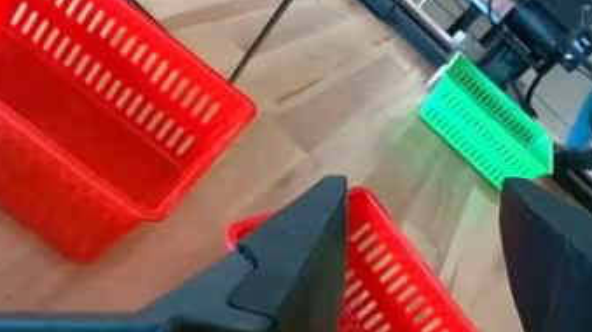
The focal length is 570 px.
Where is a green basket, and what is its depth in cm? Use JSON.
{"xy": [477, 119], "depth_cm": 59.3}
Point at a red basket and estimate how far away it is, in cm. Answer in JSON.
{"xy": [4, 60], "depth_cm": 29.2}
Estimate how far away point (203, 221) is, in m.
0.304
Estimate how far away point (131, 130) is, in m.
0.315
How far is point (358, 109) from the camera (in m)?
0.532
